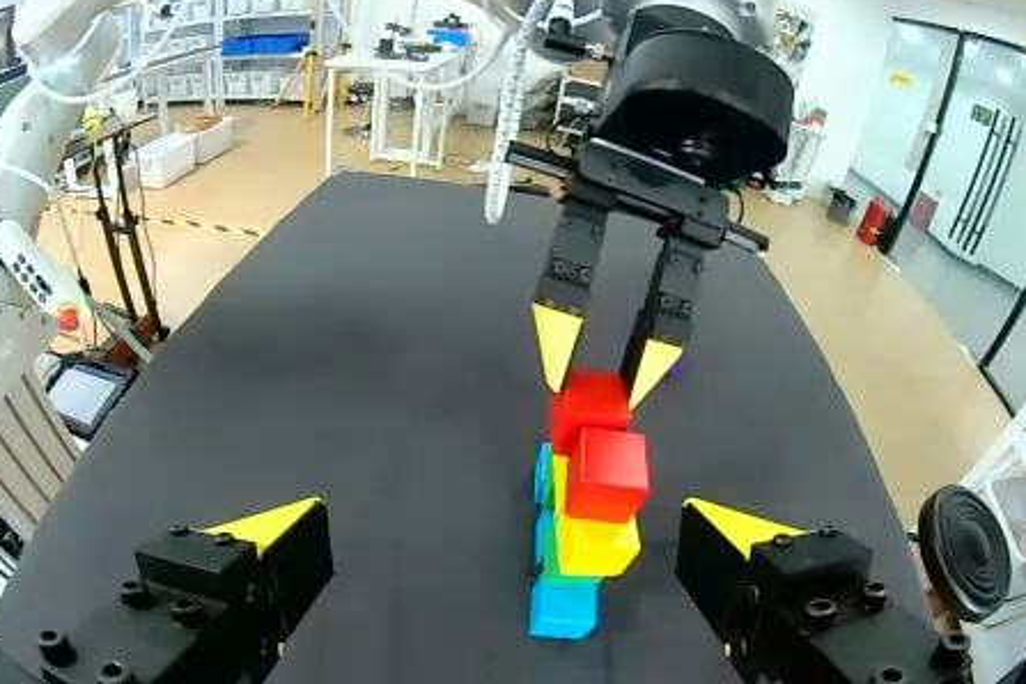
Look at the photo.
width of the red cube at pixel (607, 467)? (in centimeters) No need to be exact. 3 centimetres
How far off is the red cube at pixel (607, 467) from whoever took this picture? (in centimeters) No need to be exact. 19 centimetres
